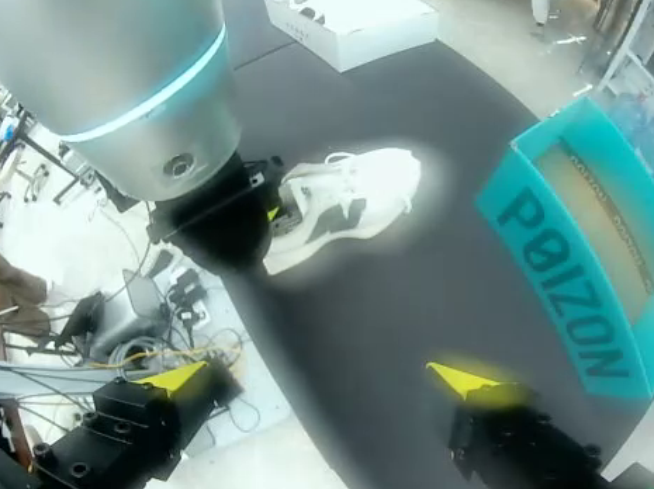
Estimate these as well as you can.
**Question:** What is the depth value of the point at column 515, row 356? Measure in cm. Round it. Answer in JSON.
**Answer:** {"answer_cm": 35}

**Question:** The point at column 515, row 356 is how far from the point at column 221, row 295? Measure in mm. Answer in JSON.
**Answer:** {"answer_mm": 1028}

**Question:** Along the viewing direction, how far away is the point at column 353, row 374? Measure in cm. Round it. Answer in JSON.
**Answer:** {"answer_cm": 38}

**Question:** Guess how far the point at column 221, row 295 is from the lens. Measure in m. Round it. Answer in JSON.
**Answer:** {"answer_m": 1.11}

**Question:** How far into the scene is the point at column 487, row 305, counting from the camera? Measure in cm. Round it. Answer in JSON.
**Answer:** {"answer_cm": 39}

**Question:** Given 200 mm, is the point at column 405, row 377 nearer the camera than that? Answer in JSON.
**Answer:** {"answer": false}

